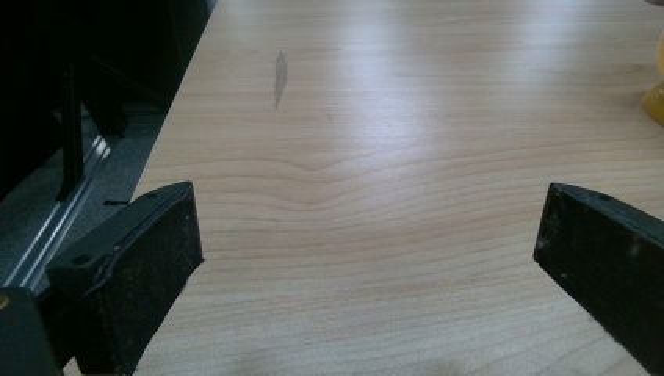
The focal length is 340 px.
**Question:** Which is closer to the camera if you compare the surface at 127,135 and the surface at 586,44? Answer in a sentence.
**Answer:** The surface at 586,44 is closer.

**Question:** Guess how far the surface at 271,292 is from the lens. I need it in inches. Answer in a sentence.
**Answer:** The surface at 271,292 sits about 6.0 in away.

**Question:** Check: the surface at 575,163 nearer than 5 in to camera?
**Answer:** No.

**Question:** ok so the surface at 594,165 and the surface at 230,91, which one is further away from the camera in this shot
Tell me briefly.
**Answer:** Probably the surface at 230,91.

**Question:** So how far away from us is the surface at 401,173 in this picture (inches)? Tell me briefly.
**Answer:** Estimated at 8.2 in.

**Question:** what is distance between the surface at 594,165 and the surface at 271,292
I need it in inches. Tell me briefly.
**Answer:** About 8.3 in apart.

